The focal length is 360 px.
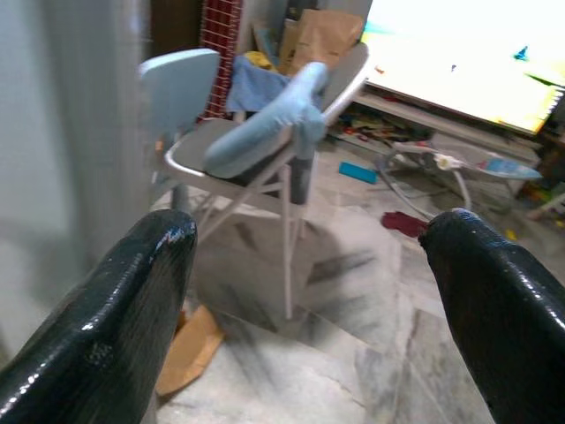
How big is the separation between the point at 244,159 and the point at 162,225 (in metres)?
0.687

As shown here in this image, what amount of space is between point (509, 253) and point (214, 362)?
0.950 meters

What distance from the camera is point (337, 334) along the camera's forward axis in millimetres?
1060

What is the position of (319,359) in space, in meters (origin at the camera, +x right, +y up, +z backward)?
(0.100, -0.422, -0.977)

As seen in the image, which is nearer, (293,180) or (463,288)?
(463,288)

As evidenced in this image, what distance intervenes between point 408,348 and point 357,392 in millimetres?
241

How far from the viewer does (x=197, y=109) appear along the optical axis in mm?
1014

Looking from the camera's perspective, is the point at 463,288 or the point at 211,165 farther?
the point at 211,165

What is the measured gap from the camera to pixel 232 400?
2.779 feet

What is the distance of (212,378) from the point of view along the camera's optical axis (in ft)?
2.878

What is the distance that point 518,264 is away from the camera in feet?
0.227

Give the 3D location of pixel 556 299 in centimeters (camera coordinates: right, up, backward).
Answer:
(4.7, -1.6, -6.1)

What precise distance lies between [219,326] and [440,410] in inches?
24.78

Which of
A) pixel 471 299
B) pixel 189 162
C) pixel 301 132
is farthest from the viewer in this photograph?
pixel 189 162

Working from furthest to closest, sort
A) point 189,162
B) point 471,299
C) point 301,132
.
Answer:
point 189,162 > point 301,132 > point 471,299

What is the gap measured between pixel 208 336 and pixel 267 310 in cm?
20.4

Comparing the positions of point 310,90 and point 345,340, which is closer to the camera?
point 310,90

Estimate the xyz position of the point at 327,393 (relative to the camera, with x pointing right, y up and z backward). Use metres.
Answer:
(0.113, -0.478, -0.906)

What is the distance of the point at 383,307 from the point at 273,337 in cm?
40.7

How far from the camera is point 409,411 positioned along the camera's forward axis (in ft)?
2.998

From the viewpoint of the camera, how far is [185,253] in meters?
0.090

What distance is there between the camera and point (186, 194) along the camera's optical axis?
1162mm

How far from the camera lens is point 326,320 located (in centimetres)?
109.2
